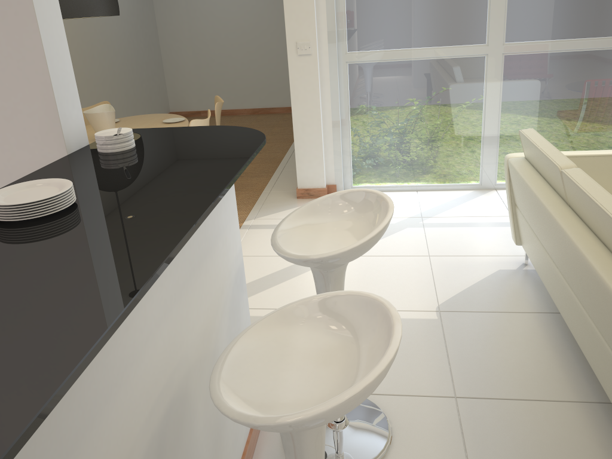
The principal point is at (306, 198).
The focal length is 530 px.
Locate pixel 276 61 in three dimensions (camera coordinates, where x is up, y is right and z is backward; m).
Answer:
(2.24, -0.48, -8.66)

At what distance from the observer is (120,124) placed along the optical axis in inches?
200

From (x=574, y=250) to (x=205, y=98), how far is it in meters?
7.73

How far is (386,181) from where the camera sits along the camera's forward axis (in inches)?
194

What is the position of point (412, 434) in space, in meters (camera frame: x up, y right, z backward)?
(-0.97, 0.43, -2.17)

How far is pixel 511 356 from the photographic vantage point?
8.49ft

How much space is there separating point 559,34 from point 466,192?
1.49 m

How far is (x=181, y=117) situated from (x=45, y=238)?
415cm

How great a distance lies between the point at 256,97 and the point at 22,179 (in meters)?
7.38

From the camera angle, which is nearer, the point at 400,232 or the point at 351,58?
the point at 400,232

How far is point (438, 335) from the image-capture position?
279 cm

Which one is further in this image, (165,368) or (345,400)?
(165,368)

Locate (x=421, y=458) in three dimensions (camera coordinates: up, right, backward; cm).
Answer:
(-101, 45, -205)

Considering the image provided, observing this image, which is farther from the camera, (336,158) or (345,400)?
(336,158)

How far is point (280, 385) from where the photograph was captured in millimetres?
1177

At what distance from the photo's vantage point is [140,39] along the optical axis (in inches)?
320

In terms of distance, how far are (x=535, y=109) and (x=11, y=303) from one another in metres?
4.45

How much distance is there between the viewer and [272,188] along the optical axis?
17.3 ft

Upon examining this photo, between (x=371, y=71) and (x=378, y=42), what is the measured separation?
249 mm

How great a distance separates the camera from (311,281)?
343 centimetres

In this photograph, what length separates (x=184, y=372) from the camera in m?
1.45

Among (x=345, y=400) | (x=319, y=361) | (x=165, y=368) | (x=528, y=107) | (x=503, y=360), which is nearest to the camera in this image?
(x=345, y=400)

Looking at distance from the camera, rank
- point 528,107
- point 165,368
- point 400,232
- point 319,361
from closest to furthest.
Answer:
1. point 319,361
2. point 165,368
3. point 400,232
4. point 528,107
